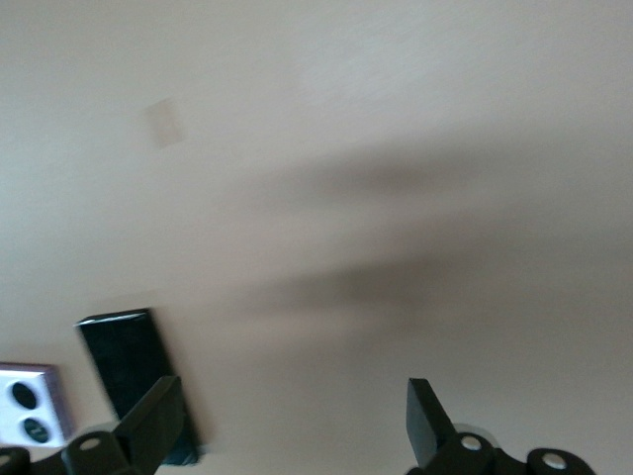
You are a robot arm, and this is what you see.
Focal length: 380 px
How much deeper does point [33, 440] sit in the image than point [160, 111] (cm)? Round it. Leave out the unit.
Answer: 11
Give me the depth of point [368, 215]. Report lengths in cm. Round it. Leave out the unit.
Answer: 27
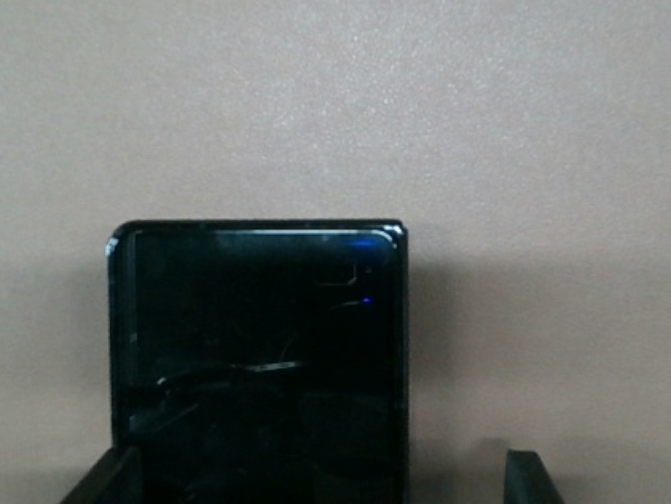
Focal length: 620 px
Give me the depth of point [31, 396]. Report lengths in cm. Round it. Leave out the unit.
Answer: 16
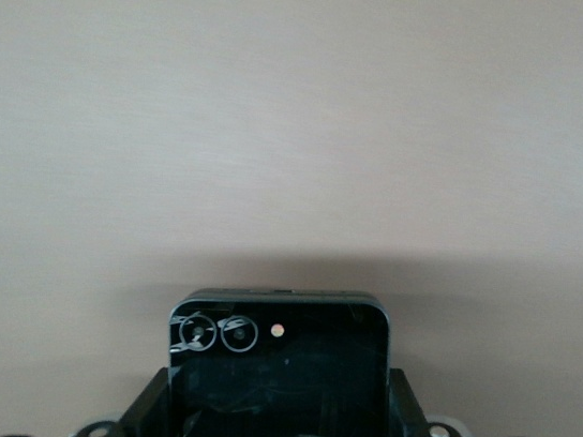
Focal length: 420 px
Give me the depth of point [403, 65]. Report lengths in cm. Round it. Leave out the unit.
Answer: 18
